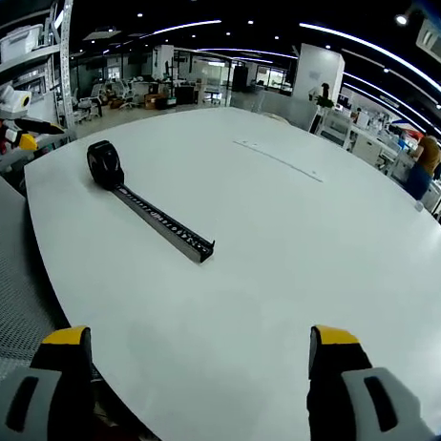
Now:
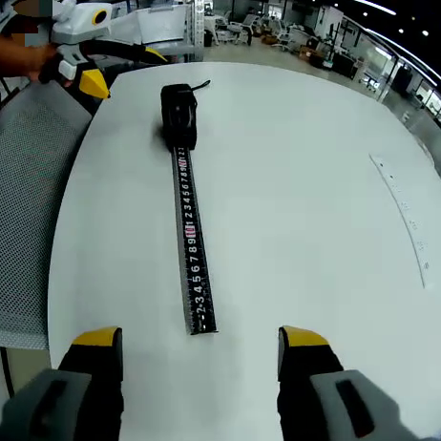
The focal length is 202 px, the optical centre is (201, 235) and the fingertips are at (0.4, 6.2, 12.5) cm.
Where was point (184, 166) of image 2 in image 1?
[128, 194]
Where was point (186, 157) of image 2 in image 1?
[124, 188]
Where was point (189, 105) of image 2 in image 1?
[114, 150]
